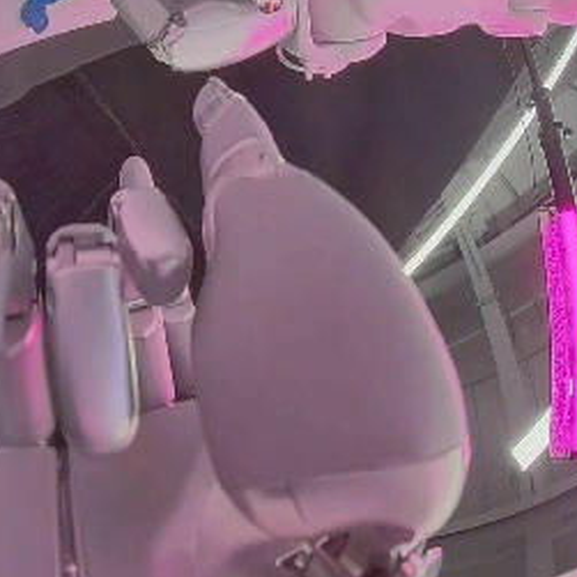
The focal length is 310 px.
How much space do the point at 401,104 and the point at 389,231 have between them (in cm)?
37.3

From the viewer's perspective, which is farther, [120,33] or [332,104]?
[332,104]

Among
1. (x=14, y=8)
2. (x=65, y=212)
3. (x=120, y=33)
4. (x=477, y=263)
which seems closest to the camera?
(x=14, y=8)

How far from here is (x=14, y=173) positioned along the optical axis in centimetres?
55.3

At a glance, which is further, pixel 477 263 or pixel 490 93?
pixel 477 263

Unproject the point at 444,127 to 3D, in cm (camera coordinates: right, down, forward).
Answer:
(56.1, -41.6, 96.3)

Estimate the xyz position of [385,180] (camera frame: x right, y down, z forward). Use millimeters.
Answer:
(339, -285, 1029)

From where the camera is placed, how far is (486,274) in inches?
84.66

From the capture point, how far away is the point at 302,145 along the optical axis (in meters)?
0.911

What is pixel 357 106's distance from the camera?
87.9 cm

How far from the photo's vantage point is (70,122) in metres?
0.687

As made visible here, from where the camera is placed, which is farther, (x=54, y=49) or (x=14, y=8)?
(x=54, y=49)

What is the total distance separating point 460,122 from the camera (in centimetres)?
96.5

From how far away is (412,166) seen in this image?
102.0 centimetres

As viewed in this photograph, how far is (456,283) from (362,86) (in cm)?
219.4

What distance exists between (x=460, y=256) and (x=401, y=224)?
1898 mm

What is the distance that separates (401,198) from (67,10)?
3.536 feet

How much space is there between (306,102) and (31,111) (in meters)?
0.799

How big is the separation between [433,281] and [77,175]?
2.892 metres

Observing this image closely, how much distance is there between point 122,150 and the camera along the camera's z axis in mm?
842

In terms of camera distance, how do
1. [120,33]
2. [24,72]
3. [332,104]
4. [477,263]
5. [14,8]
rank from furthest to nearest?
[477,263] > [332,104] > [120,33] > [24,72] > [14,8]

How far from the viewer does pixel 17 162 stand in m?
0.556

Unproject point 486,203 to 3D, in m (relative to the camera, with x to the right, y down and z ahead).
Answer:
(2.043, -0.592, 2.841)
